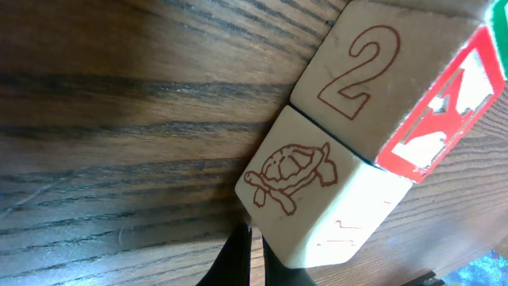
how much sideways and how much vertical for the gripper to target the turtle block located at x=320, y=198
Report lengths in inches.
0.6 inches right and 1.4 inches up, then it's aligned.
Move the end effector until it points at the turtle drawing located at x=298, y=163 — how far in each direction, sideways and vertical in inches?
Move the gripper 0.5 inches right and 1.6 inches up.
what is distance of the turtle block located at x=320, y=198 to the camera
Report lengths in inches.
2.3 inches.
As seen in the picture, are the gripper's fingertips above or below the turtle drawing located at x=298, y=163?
In the picture, the gripper's fingertips are below the turtle drawing located at x=298, y=163.
